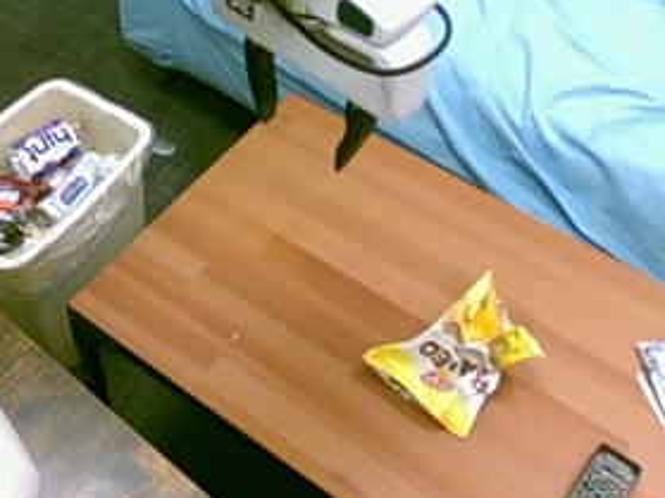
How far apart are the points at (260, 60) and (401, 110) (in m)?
0.155
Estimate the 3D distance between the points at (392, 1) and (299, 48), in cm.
11.2
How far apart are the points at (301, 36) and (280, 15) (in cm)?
2.5
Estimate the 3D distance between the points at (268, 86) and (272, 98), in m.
0.020
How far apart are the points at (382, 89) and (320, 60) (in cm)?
6.1
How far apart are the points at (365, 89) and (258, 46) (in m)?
0.122
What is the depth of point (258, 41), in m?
0.799
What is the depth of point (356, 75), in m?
0.717
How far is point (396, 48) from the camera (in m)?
0.668
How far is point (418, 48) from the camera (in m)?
0.680
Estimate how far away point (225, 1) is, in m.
0.791
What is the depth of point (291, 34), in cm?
74.9
